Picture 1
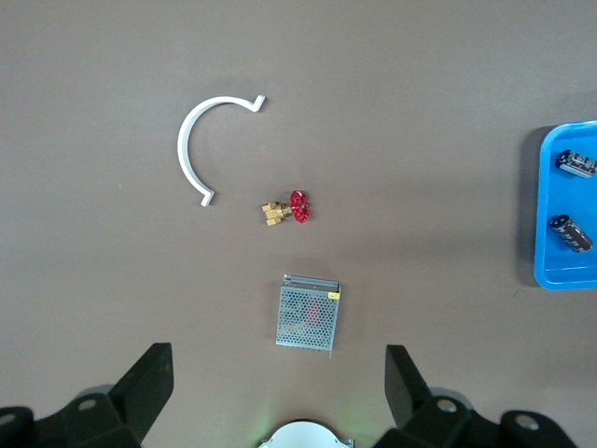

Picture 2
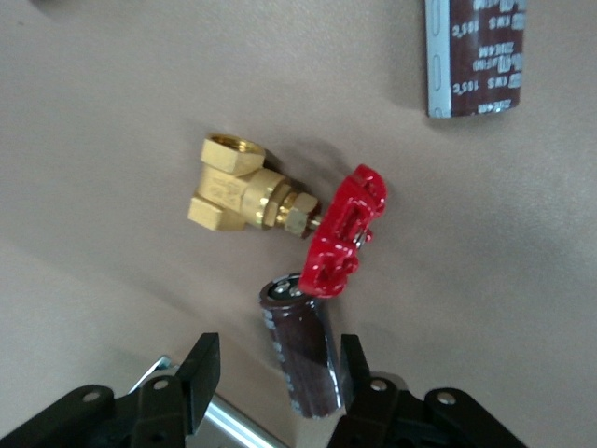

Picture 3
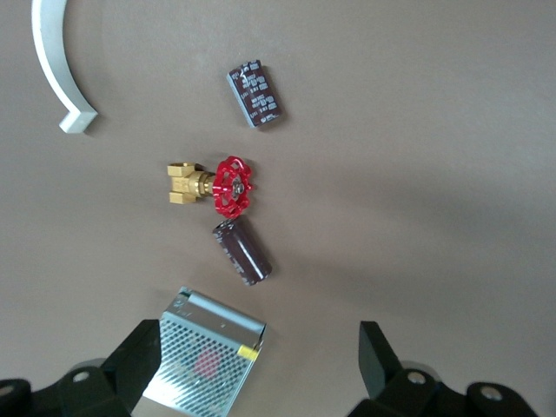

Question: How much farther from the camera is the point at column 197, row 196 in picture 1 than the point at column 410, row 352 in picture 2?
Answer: 43.6 cm

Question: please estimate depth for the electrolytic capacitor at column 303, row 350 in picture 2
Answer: 15.3 cm

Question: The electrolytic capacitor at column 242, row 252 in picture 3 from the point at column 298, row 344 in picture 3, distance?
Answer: 12.7 cm

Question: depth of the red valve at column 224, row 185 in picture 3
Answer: 27.1 cm

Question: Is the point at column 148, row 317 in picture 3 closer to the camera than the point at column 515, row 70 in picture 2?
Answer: no

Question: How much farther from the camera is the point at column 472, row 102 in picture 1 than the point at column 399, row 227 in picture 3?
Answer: 24.8 cm

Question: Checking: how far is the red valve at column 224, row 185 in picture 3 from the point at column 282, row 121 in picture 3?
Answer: 7.8 cm

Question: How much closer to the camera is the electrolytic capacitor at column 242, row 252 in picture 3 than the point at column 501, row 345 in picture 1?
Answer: 33.9 cm

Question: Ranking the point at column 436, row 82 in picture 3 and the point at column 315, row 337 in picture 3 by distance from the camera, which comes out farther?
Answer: the point at column 315, row 337 in picture 3

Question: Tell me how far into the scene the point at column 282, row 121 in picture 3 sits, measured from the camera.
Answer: 29.3 cm

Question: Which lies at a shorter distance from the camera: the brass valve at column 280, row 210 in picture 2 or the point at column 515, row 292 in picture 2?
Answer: the brass valve at column 280, row 210 in picture 2

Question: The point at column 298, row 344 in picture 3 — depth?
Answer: 35.5 cm

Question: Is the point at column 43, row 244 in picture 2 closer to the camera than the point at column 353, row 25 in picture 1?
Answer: yes

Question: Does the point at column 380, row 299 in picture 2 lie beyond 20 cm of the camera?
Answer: no

